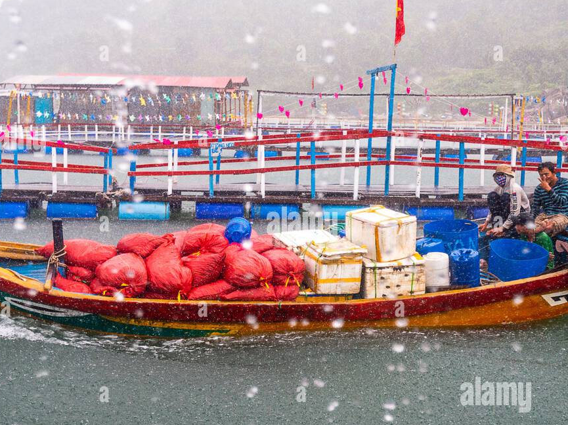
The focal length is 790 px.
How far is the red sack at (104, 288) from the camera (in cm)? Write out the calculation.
Edges: (90, 283), (113, 295)
Real size ≈ 32.9 cm
Apparent size = √((113 - 90)² + (295 - 283)²) = 26 px
Distance = focal length · real size / apparent size = 790 · 32.9 / 26 = 999.7 cm
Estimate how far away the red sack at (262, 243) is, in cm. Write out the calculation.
Edges: (251, 244), (275, 244)
Real size ≈ 31.7 cm
Apparent size = 275 - 251 = 24 px
Distance = focal length · real size / apparent size = 790 · 31.7 / 24 = 1043.5 cm
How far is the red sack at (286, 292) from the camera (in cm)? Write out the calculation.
Edges: (274, 293), (299, 292)
Real size ≈ 31.8 cm
Apparent size = √((299 - 274)² + (293 - 292)²) = 25 px
Distance = focal length · real size / apparent size = 790 · 31.8 / 25 = 1004.9 cm
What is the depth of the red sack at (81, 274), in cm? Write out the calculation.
Edges: (65, 269), (94, 277)
Real size ≈ 38.4 cm
Apparent size = √((94 - 65)² + (277 - 269)²) = 30 px
Distance = focal length · real size / apparent size = 790 · 38.4 / 30 = 1011.2 cm
